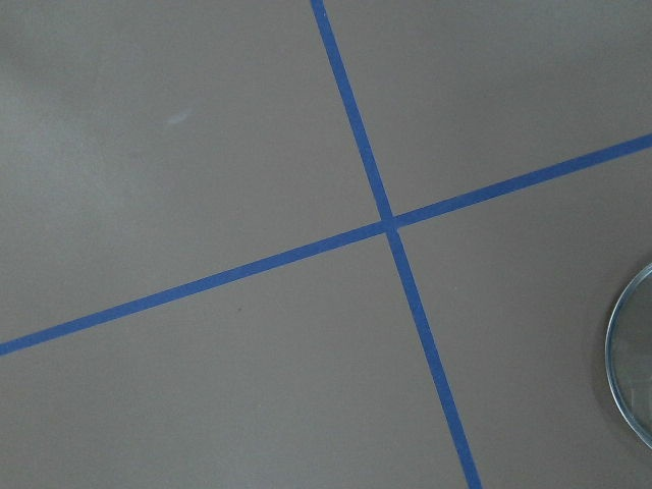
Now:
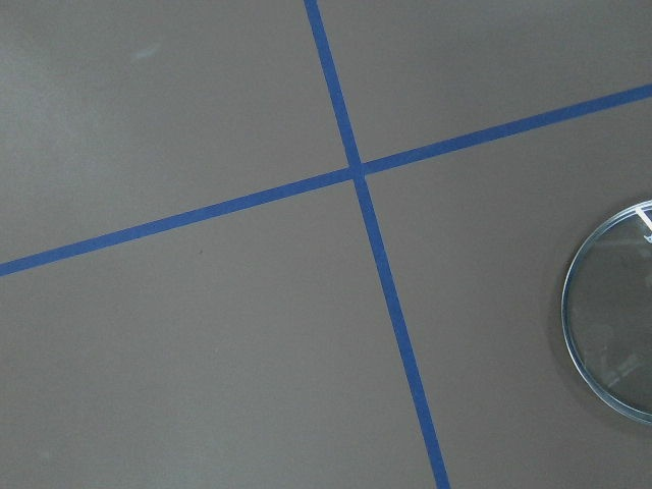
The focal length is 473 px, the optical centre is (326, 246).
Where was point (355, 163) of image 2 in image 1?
[387, 217]
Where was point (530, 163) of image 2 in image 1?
[564, 209]
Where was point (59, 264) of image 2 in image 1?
[103, 326]
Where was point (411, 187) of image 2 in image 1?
[444, 238]
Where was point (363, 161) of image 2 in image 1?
[395, 214]
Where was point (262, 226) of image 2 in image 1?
[298, 283]
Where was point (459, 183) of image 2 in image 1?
[493, 232]
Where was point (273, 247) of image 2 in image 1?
[310, 302]
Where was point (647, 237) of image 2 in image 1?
out of view
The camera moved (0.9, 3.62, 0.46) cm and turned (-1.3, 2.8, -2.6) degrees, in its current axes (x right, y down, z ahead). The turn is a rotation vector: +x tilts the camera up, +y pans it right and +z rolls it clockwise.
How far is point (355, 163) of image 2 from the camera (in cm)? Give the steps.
Same point in image 1: (387, 217)
Lens distortion: small
With the camera's turn undone = (387, 217) rotated by (1.3, -2.8, 2.6) degrees = (365, 209)
Parallax in y = 209 - 163 = 46 px
Pixels from centre = 209 - 246 = -37 px
Depth = (focal length · move down - pixels from centre · move ahead) / parallax = (473 · 3.62 - (-37) · 0.46) / 46 = (1712.26 - (-17.02)) / 46 = 1729.28 / 46 = 37.6 cm
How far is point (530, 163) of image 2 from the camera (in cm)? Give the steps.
Same point in image 1: (564, 209)
Lens distortion: small
With the camera's turn undone = (564, 209) rotated by (1.3, -2.8, 2.6) degrees = (538, 209)
Parallax in y = 209 - 163 = 46 px
Pixels from centre = 209 - 246 = -37 px
Depth = (focal length · move down - pixels from centre · move ahead) / parallax = (473 · 3.62 - (-37) · 0.46) / 46 = (1712.26 - (-17.02)) / 46 = 1729.28 / 46 = 37.6 cm
